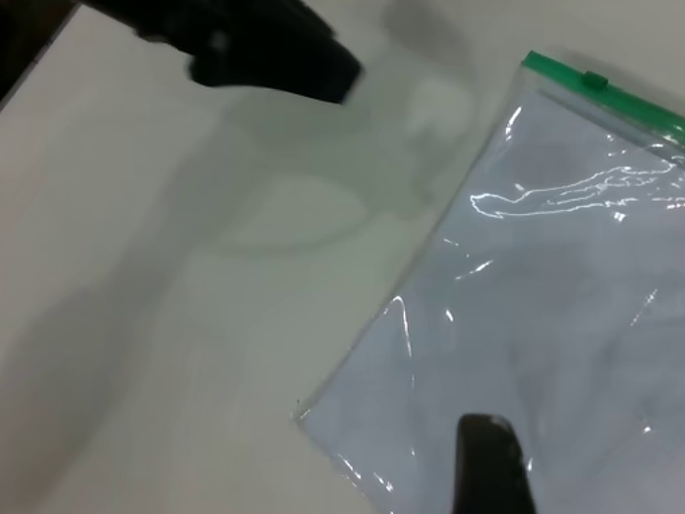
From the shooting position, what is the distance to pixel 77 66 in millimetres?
651

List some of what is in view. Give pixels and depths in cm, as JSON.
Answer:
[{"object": "slider", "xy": [595, 84], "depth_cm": 37.8}, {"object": "bag", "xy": [592, 323], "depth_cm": 36.4}]

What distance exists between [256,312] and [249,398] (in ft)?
0.165

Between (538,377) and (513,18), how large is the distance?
0.200m

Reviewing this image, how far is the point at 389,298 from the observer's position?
16.99 inches

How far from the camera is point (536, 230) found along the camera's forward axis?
38.8 cm

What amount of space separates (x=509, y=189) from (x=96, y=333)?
0.955 feet

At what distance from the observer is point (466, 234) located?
1.341 feet

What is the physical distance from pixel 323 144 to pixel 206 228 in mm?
94

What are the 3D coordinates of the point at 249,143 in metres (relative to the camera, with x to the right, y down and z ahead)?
(-0.059, -0.073, 0.522)

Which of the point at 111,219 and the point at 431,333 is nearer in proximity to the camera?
the point at 431,333

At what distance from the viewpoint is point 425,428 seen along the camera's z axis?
396mm

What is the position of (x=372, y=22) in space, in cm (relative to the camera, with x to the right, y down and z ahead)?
(1.8, -14.4, 50.1)

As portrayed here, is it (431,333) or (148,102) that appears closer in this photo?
(431,333)

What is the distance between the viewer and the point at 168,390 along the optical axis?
488 millimetres

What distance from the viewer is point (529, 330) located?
0.380 meters

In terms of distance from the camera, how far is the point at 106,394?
0.513 metres
